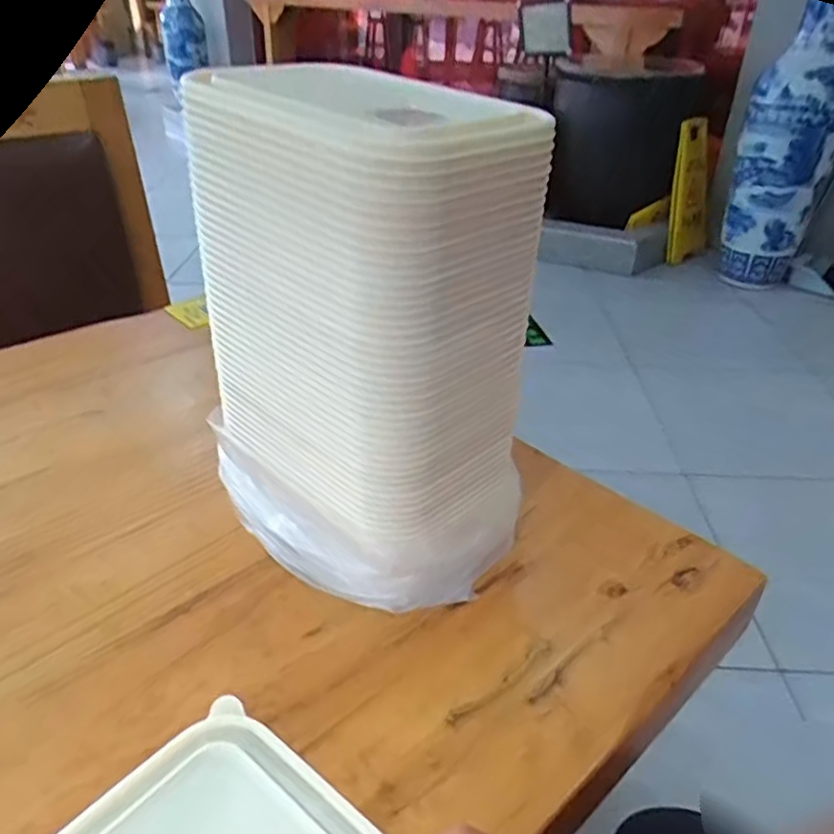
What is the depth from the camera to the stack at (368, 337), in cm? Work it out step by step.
Opposite edges: (368, 69), (368, 608)
Actual span across the line of sight ≈ 34.1 cm
Span in pixels = 608 - 69 = 539 px
Focal length ≈ 670 px
Depth = focal length * actual span / span in pixels = 670 * 34.1 / 539 = 42.4 cm
